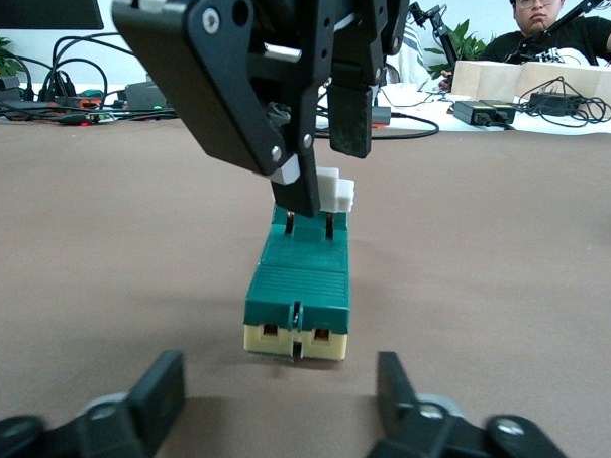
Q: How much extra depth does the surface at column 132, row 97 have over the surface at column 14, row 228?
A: Roughly 438 millimetres
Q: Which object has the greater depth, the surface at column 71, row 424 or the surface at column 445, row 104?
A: The surface at column 445, row 104
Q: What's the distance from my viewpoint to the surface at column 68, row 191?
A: Roughly 365 millimetres
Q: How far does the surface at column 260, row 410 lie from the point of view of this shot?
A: Roughly 145 millimetres
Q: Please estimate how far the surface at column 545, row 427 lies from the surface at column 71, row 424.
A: Roughly 157 millimetres
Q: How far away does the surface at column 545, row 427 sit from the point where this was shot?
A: Roughly 137 millimetres
